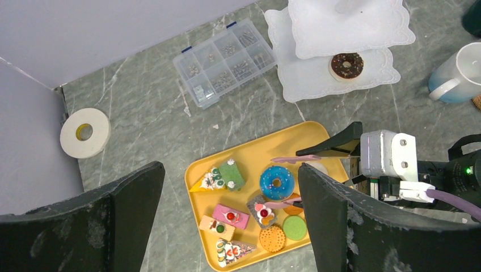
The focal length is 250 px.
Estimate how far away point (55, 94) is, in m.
0.624
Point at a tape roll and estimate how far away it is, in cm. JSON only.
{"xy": [85, 133], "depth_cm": 57.0}
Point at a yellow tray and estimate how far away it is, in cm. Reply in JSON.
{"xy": [252, 154], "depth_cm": 51.5}
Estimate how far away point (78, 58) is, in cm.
57.8
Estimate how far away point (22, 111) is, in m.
0.506
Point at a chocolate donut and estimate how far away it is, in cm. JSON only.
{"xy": [346, 65], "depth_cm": 52.4}
